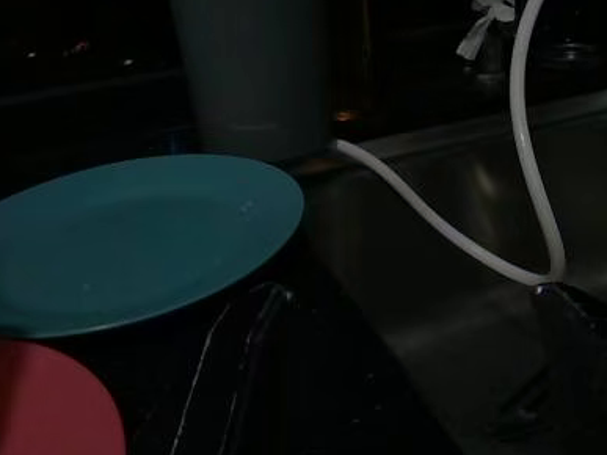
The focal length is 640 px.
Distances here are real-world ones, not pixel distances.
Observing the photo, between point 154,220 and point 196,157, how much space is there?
6.5 cm

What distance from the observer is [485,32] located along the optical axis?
1.857 feet

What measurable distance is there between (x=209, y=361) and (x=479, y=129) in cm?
51.5

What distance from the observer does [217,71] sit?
44.7 centimetres

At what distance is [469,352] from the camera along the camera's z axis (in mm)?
562

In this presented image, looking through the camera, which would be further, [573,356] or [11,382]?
[11,382]

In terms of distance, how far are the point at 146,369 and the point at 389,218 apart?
30.5 centimetres

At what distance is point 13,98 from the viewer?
21.07 inches

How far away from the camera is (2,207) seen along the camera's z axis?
425 millimetres

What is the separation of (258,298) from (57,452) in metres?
0.160

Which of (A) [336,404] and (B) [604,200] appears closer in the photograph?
(A) [336,404]

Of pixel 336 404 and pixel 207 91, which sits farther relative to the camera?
pixel 207 91

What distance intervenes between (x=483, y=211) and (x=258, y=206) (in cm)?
25.5

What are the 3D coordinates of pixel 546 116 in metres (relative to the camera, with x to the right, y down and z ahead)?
(0.226, -0.103, 0.571)

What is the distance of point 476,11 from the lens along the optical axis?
578 mm

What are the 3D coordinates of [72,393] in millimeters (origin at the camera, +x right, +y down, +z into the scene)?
(-82, 59, 236)

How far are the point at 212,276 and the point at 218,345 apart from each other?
0.246 metres

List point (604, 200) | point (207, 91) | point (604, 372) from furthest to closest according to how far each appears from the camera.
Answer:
point (604, 200)
point (207, 91)
point (604, 372)

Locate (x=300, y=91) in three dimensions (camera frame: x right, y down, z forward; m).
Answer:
(-0.002, -0.099, 0.463)

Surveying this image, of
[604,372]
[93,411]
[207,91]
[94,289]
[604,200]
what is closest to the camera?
[604,372]

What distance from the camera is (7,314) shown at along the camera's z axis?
31.7cm

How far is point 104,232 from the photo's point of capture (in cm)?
40.5

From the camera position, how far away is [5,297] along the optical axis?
1.107 feet
